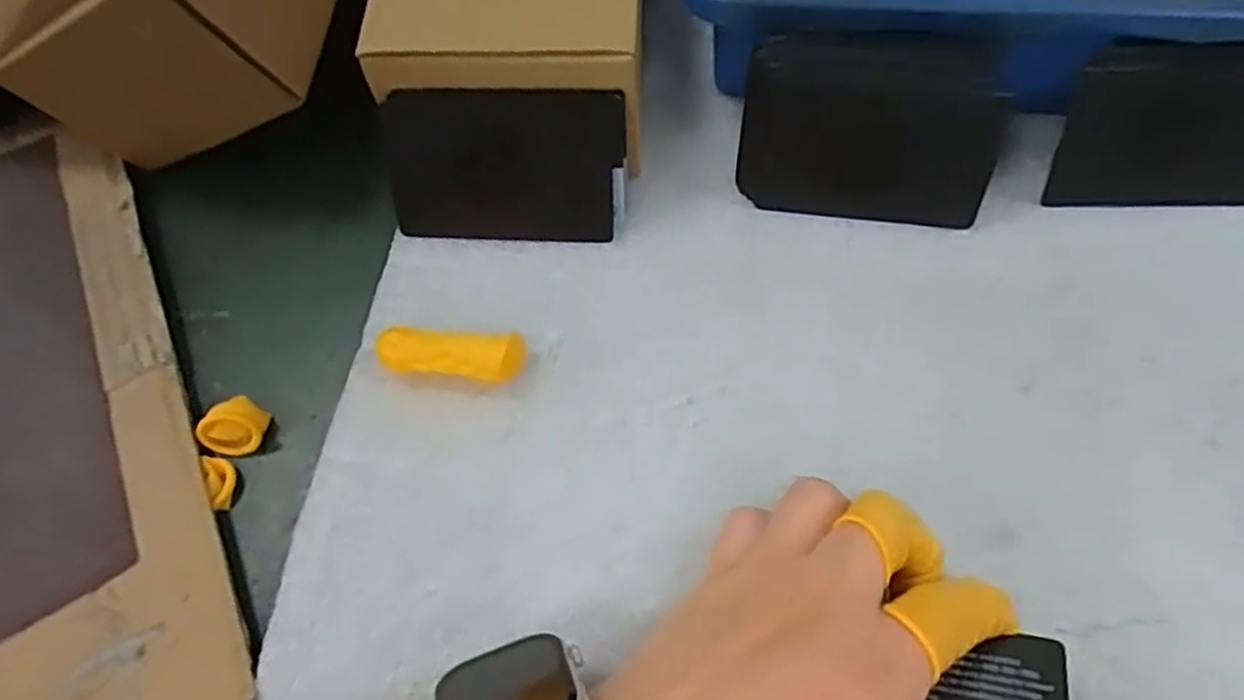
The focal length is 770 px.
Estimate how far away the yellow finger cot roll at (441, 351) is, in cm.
26.8
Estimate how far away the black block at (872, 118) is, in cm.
28.8
